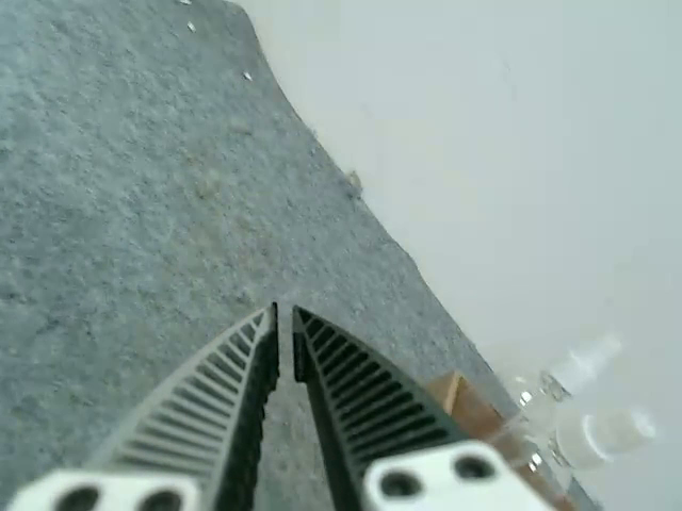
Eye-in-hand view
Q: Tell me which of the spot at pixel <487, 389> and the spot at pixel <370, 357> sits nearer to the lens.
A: The spot at pixel <370, 357>
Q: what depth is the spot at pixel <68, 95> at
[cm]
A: 27.7 cm
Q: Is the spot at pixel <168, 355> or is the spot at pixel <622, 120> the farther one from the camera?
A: The spot at pixel <622, 120>
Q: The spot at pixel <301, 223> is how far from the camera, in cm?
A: 37.6 cm
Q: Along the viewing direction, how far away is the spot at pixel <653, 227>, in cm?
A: 39.0 cm
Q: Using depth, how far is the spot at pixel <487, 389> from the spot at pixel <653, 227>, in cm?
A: 19.3 cm
